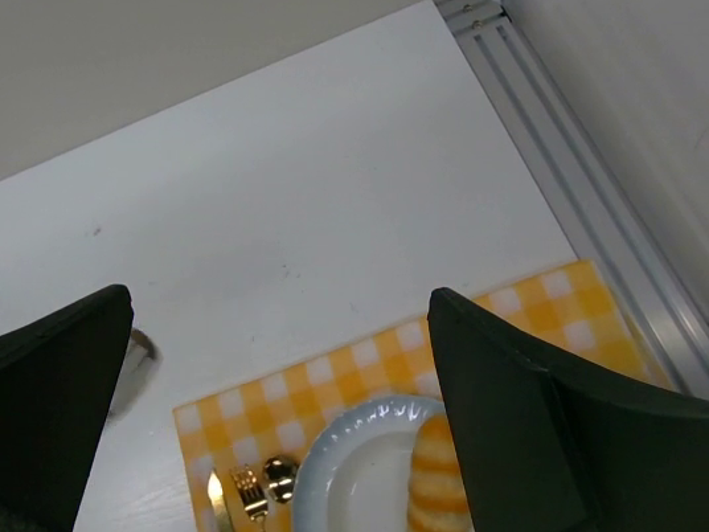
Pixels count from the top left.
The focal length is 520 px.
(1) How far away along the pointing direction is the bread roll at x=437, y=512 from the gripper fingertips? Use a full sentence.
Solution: Measured along the approach axis, the fingertips are short of the bread roll at x=437, y=512 by 0.6 in.
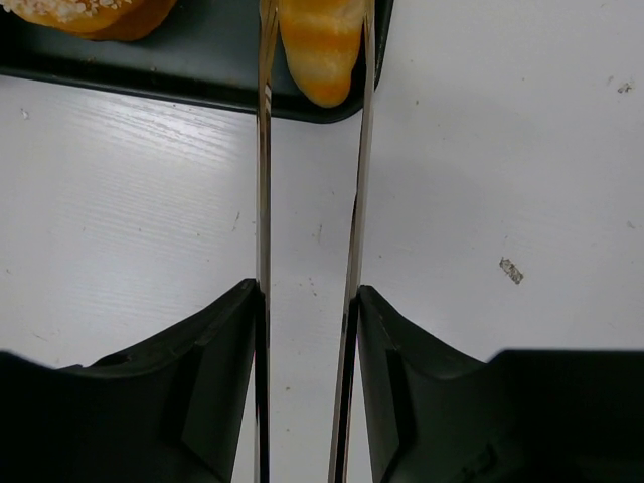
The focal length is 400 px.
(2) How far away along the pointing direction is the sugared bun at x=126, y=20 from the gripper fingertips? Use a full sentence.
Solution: Measured along the approach axis, the fingertips are short of the sugared bun at x=126, y=20 by 5.5 in.
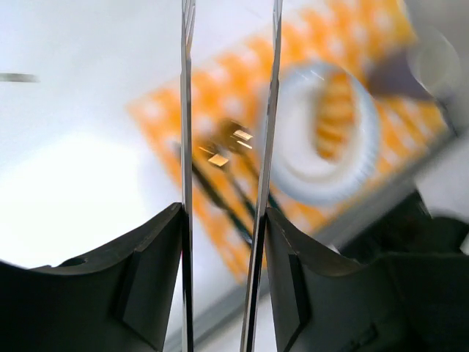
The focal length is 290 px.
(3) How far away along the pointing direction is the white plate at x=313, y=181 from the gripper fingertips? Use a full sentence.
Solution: Measured along the approach axis, the fingertips are short of the white plate at x=313, y=181 by 7.5 in.
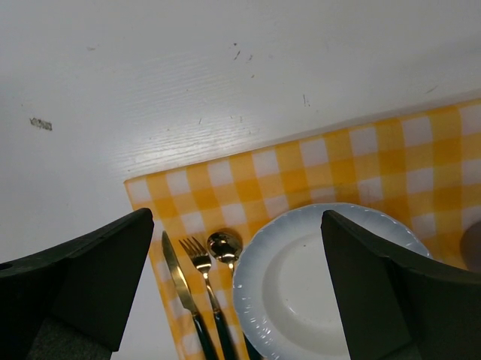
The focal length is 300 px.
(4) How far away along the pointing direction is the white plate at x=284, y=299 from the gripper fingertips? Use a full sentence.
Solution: Measured along the approach axis, the fingertips are short of the white plate at x=284, y=299 by 1.2 in.
